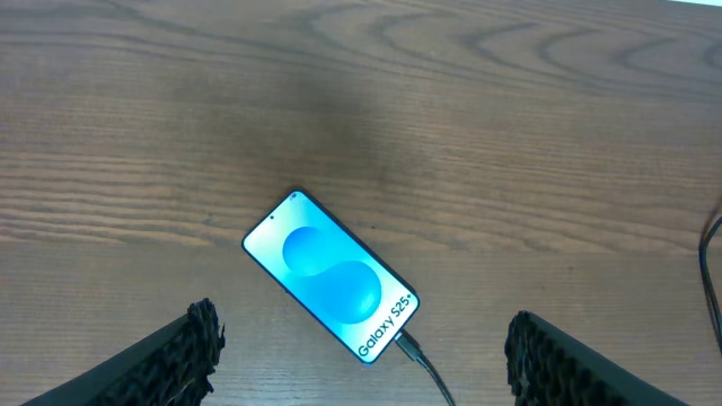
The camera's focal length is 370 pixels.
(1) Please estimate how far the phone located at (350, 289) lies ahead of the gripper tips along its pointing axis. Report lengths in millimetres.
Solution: 187
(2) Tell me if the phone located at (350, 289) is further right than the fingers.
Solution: No.
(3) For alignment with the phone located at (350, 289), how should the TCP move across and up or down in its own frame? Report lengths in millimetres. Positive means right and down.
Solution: -12, 139
